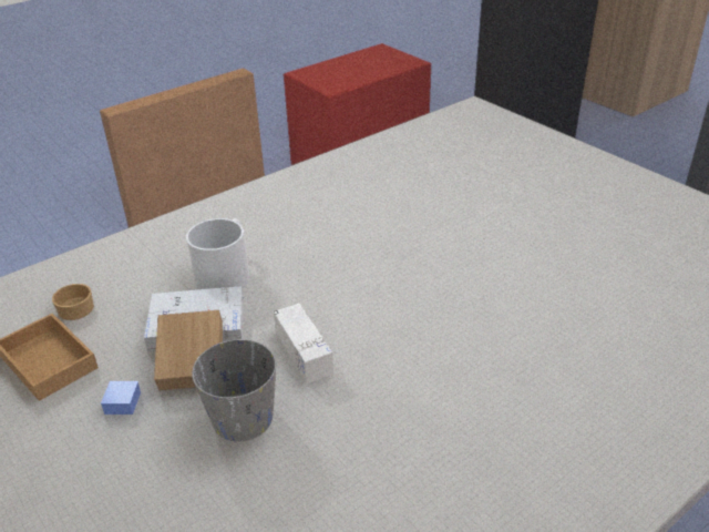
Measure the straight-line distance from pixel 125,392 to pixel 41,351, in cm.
18.5
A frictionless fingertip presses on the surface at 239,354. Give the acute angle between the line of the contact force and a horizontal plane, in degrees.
7
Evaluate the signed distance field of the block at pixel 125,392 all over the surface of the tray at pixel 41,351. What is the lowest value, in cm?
5.8
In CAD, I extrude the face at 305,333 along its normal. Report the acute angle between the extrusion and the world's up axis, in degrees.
0
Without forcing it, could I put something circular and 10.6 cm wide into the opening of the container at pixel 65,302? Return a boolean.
false
